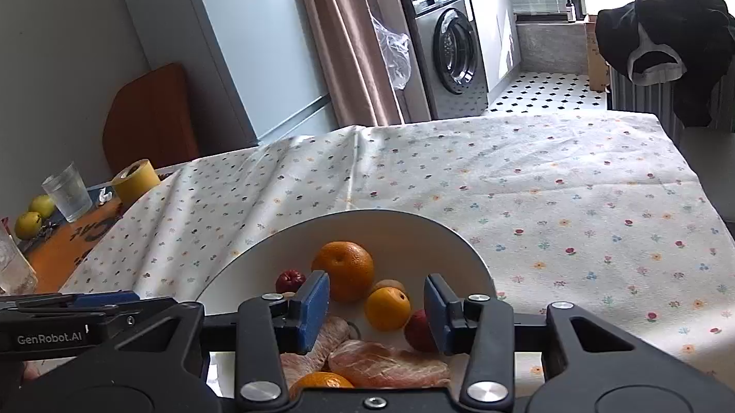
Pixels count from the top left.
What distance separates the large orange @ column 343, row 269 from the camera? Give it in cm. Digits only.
24.7

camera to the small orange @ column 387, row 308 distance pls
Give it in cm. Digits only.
22.3

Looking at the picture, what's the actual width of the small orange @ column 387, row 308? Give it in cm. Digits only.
2.9

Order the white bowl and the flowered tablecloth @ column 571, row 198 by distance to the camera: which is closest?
white bowl

